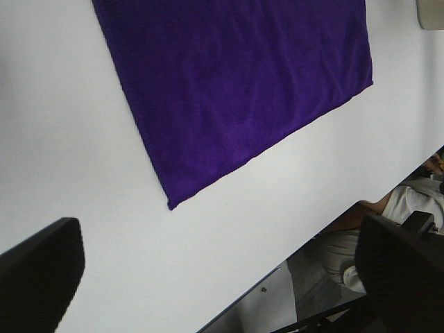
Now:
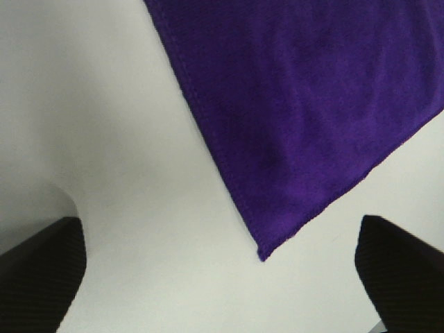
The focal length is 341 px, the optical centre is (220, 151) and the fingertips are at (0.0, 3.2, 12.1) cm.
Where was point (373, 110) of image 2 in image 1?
[250, 118]
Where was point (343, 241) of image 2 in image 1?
[231, 206]
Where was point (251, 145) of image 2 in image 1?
[165, 127]
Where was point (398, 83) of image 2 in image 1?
[268, 103]
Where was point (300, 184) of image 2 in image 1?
[199, 160]
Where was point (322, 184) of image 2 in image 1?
[214, 162]
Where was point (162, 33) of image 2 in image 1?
[111, 50]
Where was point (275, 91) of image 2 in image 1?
[182, 95]
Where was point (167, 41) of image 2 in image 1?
[114, 55]
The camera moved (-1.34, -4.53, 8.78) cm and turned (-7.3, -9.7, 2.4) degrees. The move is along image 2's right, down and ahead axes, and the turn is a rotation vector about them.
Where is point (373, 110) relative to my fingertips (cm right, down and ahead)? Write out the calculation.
Match in image 1: (250, 118)
Lens distortion: small
Corrected for the turn = (250, 118) rotated by (7.3, 9.7, -2.4) degrees = (309, 69)
Parallax in x = 309 − 373 = -64 px
Pixels from centre = 309 − 220 = 89 px
Depth = (focal length × move right − pixels from centre × move ahead) / parallax = (341 × (-1.34) − 89 × 8.78) / (-64) = (-456.94 − 781.42) / (-64) = -1238.36 / (-64) = 19.3 cm
Right of the camera = (x − centre x) × depth / focal length = (373 − 220) × 19.3 / 341 = 8.7 cm
Down from the camera = (y − centre y) × depth / focal length = (110 − 151) × 19.3 / 341 = -2.3 cm
From the fingertips = (right, down, depth) − fingertips = (8.7, -2.3, 19.3) − (0.0, 3.2, 12.1) = (8.7, -5.5, 7.2) cm
Would closing now pinch that exact spot? no
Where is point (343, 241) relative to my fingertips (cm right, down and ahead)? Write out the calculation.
Match in image 1: (231, 206)
Lens distortion: small
Corrected for the turn = (231, 206) rotated by (7.3, 9.7, -2.4) degrees = (291, 161)
Parallax in y = 161 − 241 = -80 px
Pixels from centre = 161 − 151 = 10 px
Depth = (focal length × move down − pixels from centre × move ahead) / parallax = (341 × (-4.53) − 10 × 8.78) / (-80) = (-1544.73 − 87.8) / (-80) = -1632.53 / (-80) = 20.4 cm
Right of the camera ≈ 7.2 cm
Down from the camera ≈ 5.3 cm
From the fingertips = (right, down, depth) − fingertips = (7.2, 5.3, 20.4) − (0.0, 3.2, 12.1) = (7.2, 2.1, 8.3) cm
Would closing now pinch that exact spot? no
